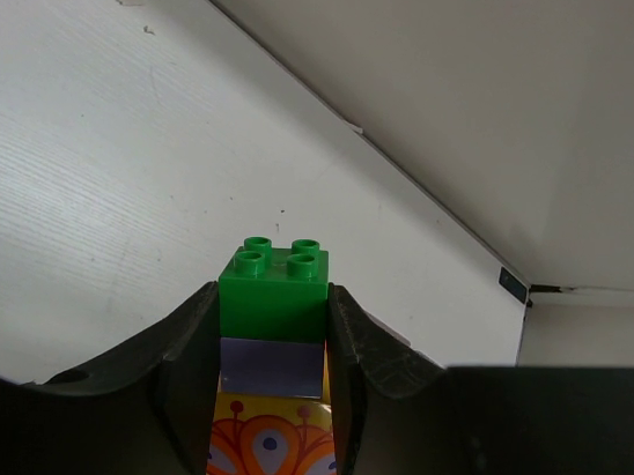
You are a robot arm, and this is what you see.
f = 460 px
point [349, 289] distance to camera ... 57.7 centimeters
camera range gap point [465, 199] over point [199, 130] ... 24.8 centimeters
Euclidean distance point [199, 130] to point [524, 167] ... 40.2 centimeters
